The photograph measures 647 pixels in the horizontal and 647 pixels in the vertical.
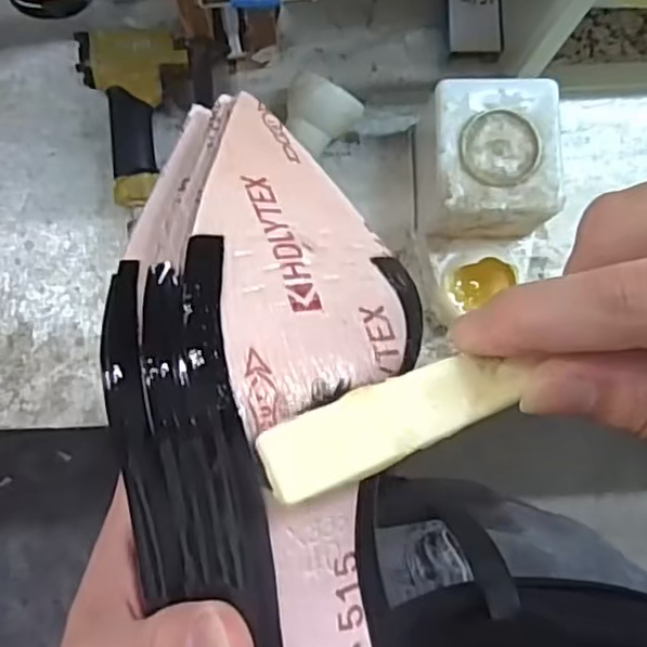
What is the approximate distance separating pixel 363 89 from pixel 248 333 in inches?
21.30

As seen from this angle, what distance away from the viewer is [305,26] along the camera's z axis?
0.675 metres

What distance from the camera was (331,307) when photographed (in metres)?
0.206

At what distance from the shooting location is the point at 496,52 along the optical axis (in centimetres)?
66.0

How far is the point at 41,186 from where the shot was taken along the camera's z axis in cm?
67.1

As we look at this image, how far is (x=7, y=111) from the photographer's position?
66.9cm

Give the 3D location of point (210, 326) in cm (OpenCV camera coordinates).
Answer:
(-3.2, 0.0, 18.8)

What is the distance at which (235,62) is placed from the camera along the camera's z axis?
2.222 feet

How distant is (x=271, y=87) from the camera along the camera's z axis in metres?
0.658

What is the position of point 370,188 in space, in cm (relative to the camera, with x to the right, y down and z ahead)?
(4.2, -13.5, 66.8)

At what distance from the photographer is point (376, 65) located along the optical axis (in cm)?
67.9

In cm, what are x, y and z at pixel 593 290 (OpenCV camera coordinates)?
(6.1, -0.8, 16.3)

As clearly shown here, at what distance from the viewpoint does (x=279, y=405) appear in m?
0.186
